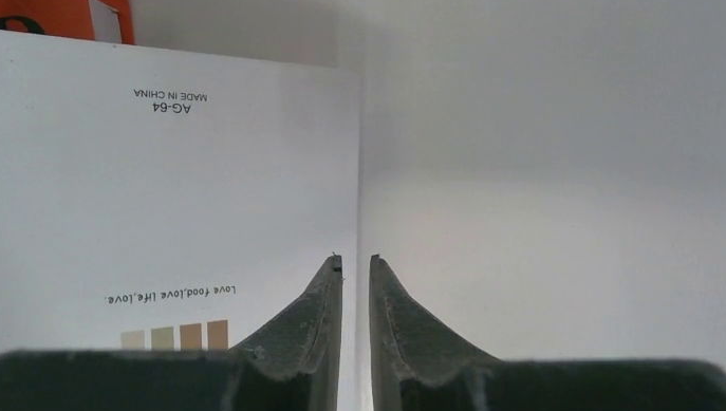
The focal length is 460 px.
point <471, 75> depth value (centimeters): 23.7
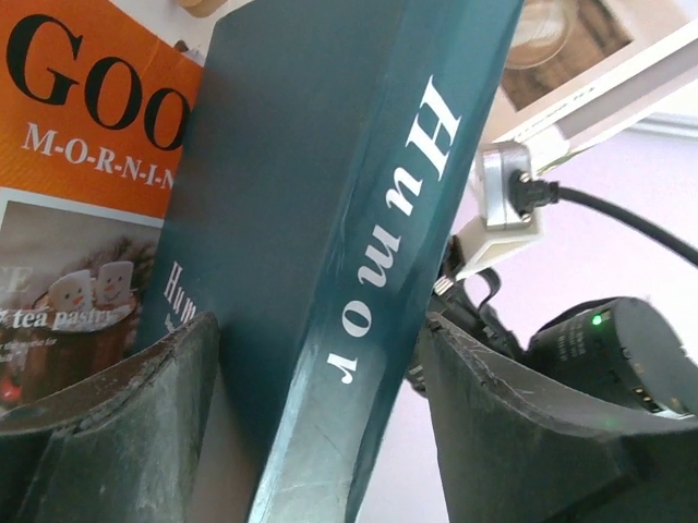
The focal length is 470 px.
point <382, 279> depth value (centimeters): 12.5
